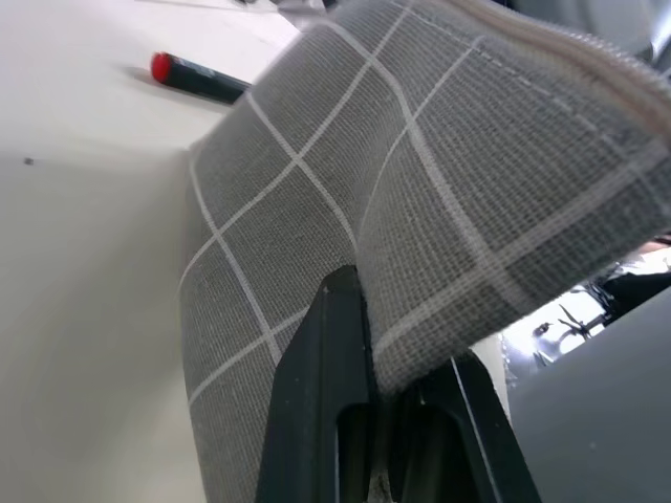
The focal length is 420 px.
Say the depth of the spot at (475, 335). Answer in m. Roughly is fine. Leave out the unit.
0.06
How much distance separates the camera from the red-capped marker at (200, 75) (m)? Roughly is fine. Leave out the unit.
0.29
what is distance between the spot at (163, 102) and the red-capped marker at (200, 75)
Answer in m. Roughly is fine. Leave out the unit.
0.04
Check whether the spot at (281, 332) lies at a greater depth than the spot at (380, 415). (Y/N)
Y.
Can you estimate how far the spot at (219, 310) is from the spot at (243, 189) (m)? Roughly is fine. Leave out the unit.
0.04
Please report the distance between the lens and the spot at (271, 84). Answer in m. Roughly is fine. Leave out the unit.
0.14
